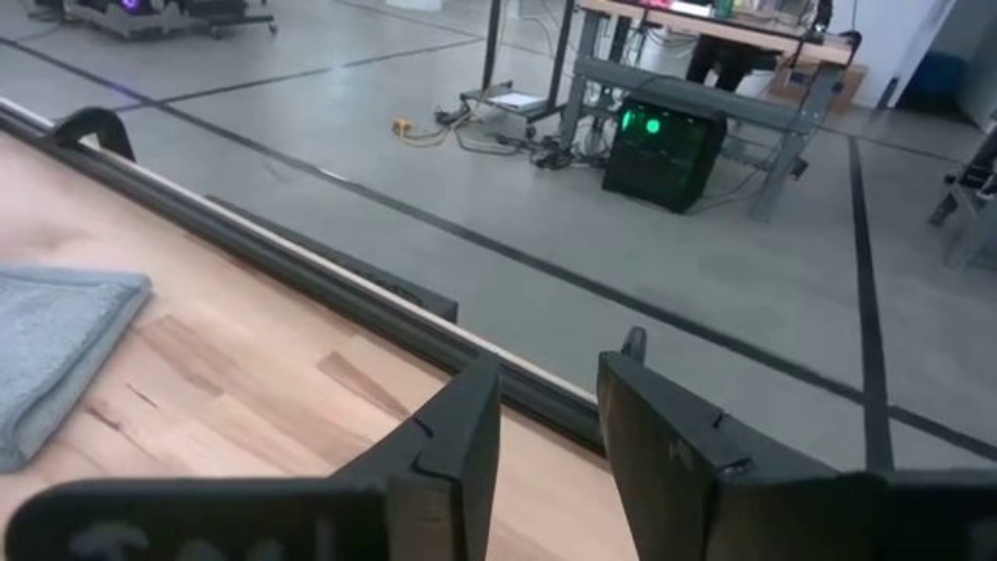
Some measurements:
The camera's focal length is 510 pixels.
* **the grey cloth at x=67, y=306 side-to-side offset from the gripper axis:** 291 millimetres to the left
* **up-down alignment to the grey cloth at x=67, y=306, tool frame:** 73 millimetres down
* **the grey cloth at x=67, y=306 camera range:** 324 millimetres
